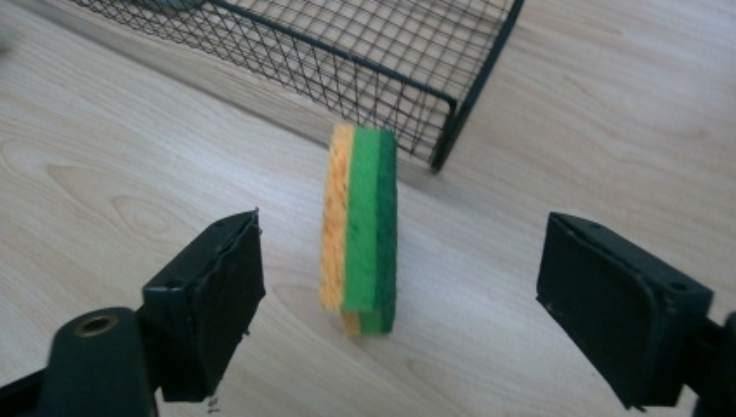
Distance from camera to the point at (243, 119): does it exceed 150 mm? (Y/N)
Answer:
Y
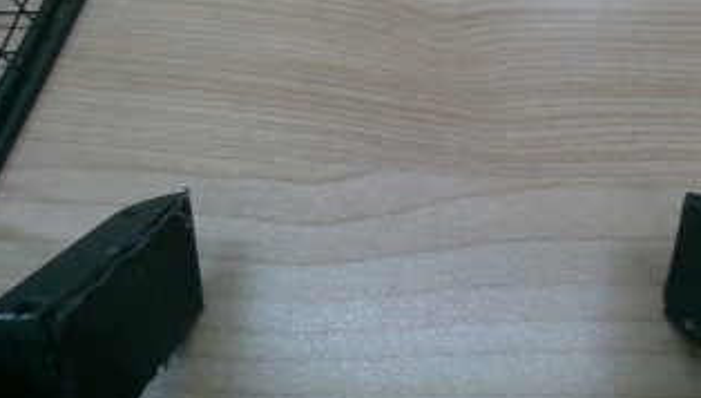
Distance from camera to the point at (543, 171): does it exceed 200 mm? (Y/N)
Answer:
N
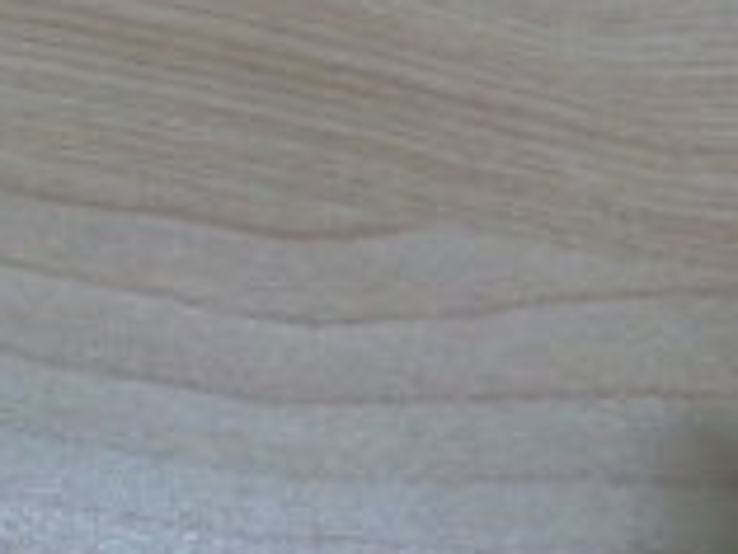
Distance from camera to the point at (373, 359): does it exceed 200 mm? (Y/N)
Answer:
N
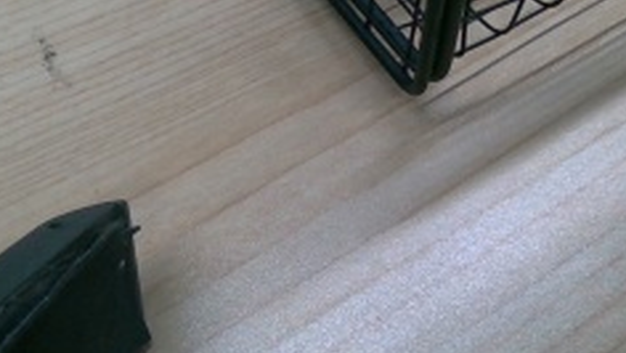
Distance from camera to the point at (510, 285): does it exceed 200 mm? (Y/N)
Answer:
N
